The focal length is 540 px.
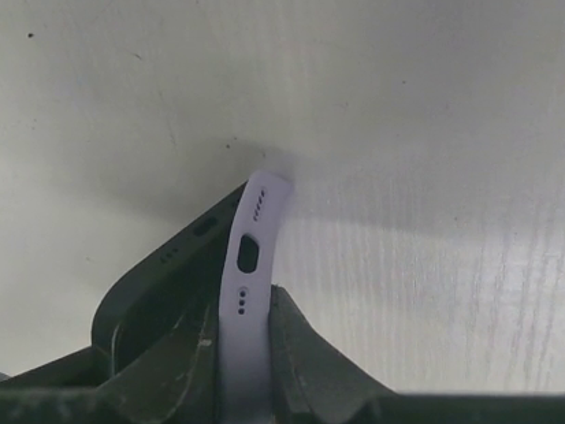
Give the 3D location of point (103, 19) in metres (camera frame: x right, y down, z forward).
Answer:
(-0.055, -0.059, 0.162)

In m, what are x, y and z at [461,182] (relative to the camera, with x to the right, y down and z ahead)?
(0.047, -0.008, 0.143)

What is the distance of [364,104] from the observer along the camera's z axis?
5.59 inches

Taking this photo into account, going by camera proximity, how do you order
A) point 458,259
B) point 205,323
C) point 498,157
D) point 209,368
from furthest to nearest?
point 458,259, point 498,157, point 205,323, point 209,368

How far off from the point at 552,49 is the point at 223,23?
8.0 centimetres

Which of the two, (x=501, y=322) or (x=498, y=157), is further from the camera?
(x=501, y=322)

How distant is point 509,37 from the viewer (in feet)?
0.39

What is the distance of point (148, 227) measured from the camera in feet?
0.68

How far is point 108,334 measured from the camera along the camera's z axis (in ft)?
0.45

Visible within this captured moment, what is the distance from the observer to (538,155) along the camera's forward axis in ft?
0.43

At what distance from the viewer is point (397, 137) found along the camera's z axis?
0.470ft

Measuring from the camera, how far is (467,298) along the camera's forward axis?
16.1 cm

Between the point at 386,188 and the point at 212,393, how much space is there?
81 mm

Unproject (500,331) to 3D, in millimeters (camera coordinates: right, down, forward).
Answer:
(65, 36, 163)

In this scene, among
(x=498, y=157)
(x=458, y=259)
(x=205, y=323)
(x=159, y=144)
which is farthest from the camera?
(x=159, y=144)

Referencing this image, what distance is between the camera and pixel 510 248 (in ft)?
0.48

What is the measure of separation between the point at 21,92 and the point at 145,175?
58 millimetres

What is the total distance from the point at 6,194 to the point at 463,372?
0.676ft

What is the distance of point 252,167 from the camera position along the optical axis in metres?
0.17

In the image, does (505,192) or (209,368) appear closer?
(209,368)

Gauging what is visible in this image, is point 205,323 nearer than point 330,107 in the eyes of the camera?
Yes

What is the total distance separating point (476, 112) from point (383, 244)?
0.161ft
